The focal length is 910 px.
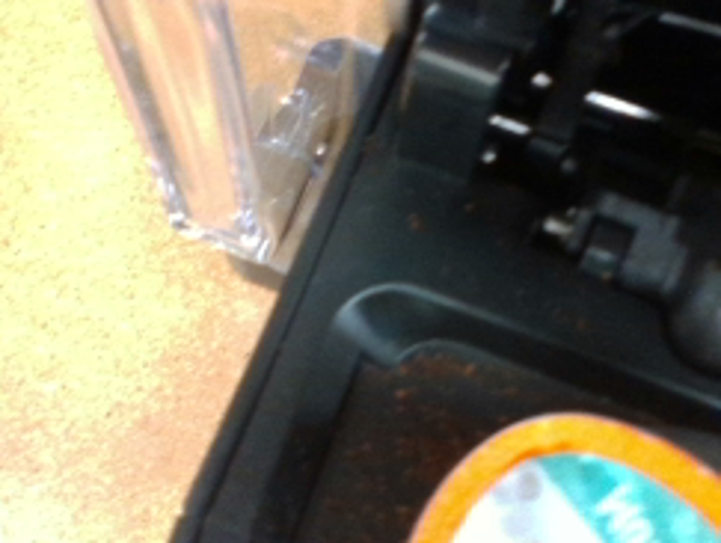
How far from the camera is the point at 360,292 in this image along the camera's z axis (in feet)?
0.383

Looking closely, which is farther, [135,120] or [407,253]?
[135,120]

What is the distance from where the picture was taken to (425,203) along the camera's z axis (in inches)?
4.80

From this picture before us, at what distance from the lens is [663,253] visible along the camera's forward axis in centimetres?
11.6

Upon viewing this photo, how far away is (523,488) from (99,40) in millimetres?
125

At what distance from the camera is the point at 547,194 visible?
125mm

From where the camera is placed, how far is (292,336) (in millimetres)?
115

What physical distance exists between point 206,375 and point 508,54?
0.304 metres

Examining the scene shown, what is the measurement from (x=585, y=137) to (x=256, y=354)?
57 millimetres

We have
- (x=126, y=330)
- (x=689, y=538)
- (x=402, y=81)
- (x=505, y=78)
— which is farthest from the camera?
(x=126, y=330)

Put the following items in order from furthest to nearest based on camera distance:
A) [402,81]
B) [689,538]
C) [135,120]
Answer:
[135,120], [402,81], [689,538]

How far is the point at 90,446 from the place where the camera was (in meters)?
0.376

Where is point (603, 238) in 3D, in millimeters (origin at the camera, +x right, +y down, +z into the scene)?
(32, -4, 119)

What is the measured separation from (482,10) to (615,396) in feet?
0.177

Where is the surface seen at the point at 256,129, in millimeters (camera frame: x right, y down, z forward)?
(-23, -31, 200)

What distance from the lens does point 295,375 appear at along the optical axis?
0.113 meters

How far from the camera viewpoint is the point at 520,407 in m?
0.121

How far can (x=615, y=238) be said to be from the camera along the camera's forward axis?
0.118 m

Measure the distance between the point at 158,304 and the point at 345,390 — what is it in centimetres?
29.3

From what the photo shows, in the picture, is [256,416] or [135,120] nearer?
[256,416]

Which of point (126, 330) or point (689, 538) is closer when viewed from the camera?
point (689, 538)

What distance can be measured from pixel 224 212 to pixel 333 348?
12.0 centimetres

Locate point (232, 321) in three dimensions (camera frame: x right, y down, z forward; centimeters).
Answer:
(-5.5, 2.2, 39.8)
